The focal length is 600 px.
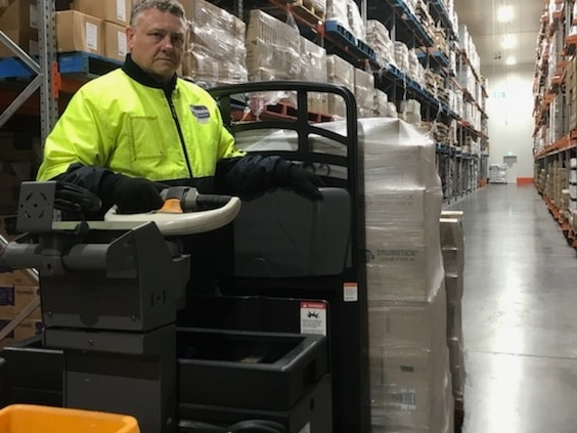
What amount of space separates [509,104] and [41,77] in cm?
2985

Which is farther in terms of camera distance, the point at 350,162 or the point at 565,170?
the point at 565,170

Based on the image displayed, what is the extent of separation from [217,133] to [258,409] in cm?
113

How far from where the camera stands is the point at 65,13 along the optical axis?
9.37 feet

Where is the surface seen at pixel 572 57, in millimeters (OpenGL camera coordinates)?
(4161, 2324, -8708)

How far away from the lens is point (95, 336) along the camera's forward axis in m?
1.25

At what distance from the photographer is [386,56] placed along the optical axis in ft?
27.5

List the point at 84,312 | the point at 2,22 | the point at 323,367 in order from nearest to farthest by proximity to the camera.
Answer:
the point at 84,312, the point at 323,367, the point at 2,22

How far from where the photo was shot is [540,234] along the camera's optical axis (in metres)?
10.1

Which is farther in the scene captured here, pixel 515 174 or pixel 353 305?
pixel 515 174

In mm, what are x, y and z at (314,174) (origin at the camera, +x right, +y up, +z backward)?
(85, 136, -1955)

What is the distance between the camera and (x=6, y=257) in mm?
1284

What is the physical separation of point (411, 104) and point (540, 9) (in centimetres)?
1280

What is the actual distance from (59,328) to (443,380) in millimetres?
1606

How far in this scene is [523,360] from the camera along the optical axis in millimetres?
3985

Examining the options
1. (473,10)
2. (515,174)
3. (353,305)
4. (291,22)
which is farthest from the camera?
(515,174)

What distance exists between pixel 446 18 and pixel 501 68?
688 inches

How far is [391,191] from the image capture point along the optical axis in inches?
83.6

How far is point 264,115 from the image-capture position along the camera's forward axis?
474cm

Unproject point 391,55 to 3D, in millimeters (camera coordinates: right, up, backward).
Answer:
(1515, 2367, -8808)

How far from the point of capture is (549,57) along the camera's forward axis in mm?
13868

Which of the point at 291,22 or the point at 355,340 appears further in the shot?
the point at 291,22

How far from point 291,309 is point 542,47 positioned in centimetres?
1830
